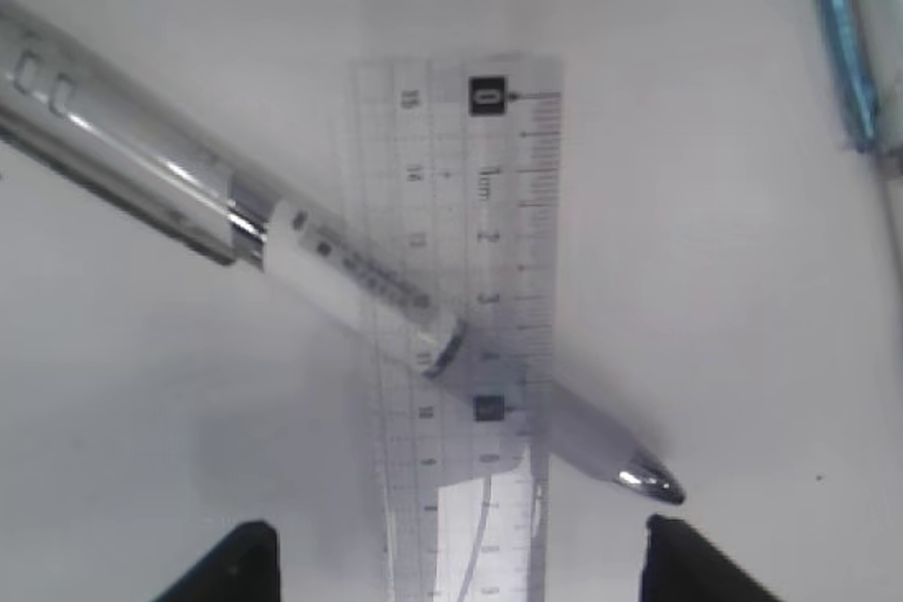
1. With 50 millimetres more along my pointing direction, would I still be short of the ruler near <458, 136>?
no
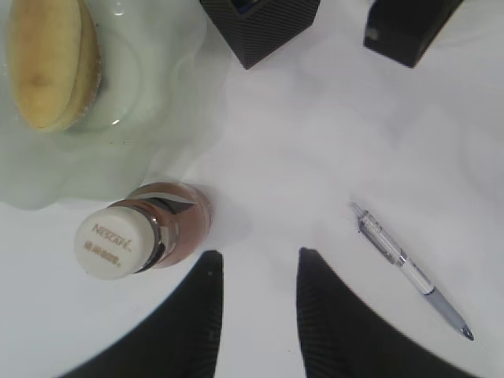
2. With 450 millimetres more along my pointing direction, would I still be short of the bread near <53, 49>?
no
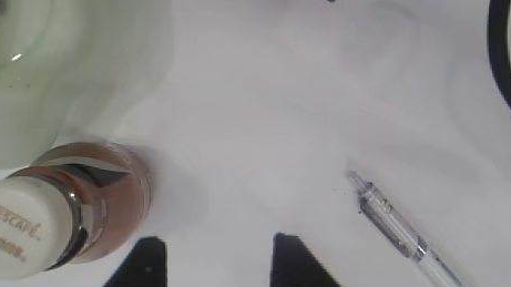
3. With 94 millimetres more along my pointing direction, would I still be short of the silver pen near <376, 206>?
yes
